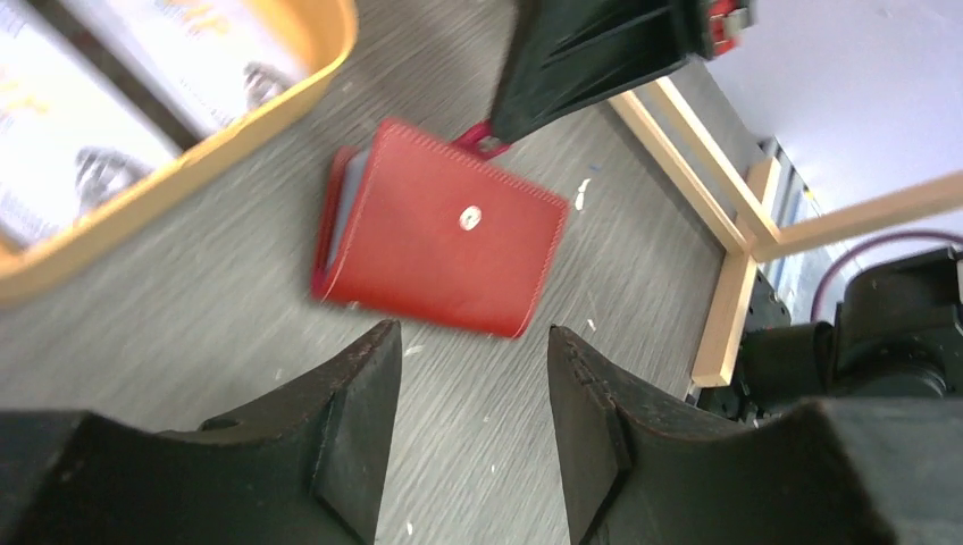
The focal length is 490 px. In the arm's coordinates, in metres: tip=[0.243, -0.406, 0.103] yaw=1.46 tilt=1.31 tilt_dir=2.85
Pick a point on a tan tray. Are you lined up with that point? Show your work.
Tan tray: pixel (316, 23)
Where the gripper would land, going straight down: (366, 377)
Offset right in the image ~ -0.050 m
Offset up in the image ~ 0.150 m
Image right, in the arm's axes = (cos(yaw), sin(yaw)) = (cos(1.46), sin(1.46)) = (0.111, 0.994)
Image up, in the arm's axes = (-sin(yaw), cos(yaw)) = (-0.994, 0.111)
Move = offset right * image right + offset up * image up = -0.050 * (0.111, 0.994) + 0.150 * (-0.994, 0.111) = (-0.155, -0.033) m
Target = tip + move = (0.243, -0.406) + (-0.155, -0.033) = (0.088, -0.439) m
Distance to move = sqrt((-0.155)**2 + (-0.033)**2) = 0.158 m
Lined up (within 0.02 m)? 0.158 >= 0.02, so no
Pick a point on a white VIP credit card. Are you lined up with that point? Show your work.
White VIP credit card: pixel (82, 144)
Where the gripper would land, going straight down: (366, 377)
Offset right in the image ~ -0.116 m
Offset up in the image ~ 0.065 m
Image right, in the arm's axes = (cos(yaw), sin(yaw)) = (cos(1.46), sin(1.46)) = (0.111, 0.994)
Image up, in the arm's axes = (-sin(yaw), cos(yaw)) = (-0.994, 0.111)
Move = offset right * image right + offset up * image up = -0.116 * (0.111, 0.994) + 0.065 * (-0.994, 0.111) = (-0.077, -0.108) m
Target = tip + move = (0.243, -0.406) + (-0.077, -0.108) = (0.166, -0.514) m
Distance to move = sqrt((-0.077)**2 + (-0.108)**2) = 0.133 m
Lined up (within 0.02 m)? 0.133 >= 0.02, so no
